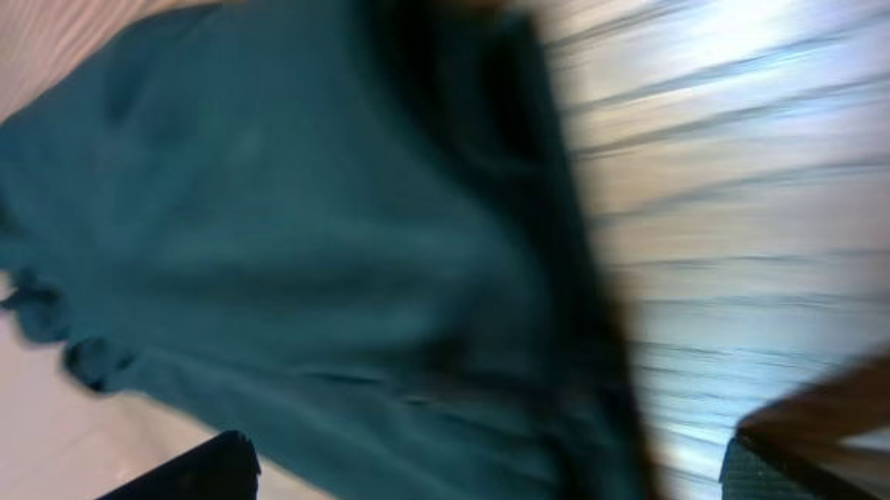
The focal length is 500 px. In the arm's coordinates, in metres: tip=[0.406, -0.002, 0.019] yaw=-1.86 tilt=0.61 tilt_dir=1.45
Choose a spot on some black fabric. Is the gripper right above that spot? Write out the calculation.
Black fabric: pixel (297, 260)
Where the gripper would land: (555, 381)
Offset right in the picture: about -0.086 m
Offset up in the picture: about 0.007 m
Picture right, in the arm's axes = (cos(yaw), sin(yaw)) = (cos(-1.86), sin(-1.86)) = (-0.285, -0.958)
Picture up, in the arm's axes = (-sin(yaw), cos(yaw)) = (0.958, -0.285)
Move = offset right * picture right + offset up * picture up = -0.086 * (-0.285, -0.958) + 0.007 * (0.958, -0.285) = (0.031, 0.080) m
New position = tip + move = (0.406, -0.002) + (0.031, 0.080) = (0.437, 0.078) m
Distance to move = sqrt(0.031^2 + 0.080^2) = 0.086 m
Lined up (within 0.02 m)? 0.086 >= 0.02, so no
